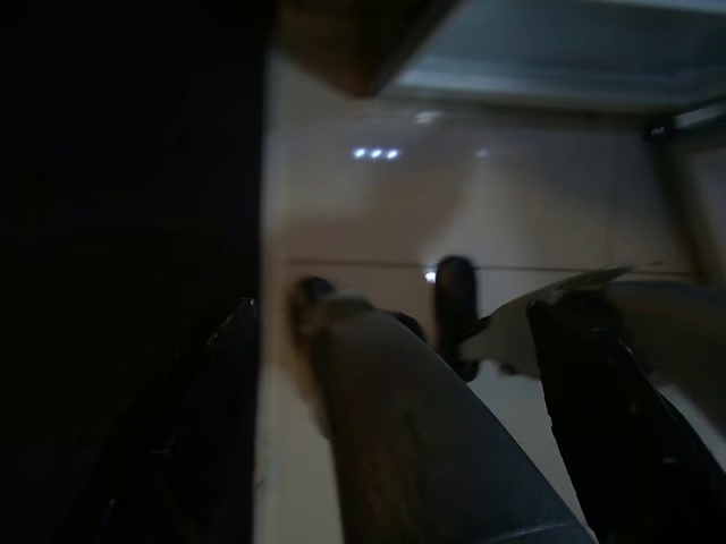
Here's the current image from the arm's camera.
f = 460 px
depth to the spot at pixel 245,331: 0.100m
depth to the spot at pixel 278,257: 0.624m
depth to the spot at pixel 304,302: 0.623m
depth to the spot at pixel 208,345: 0.083m
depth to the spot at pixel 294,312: 0.623m
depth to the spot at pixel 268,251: 0.622m
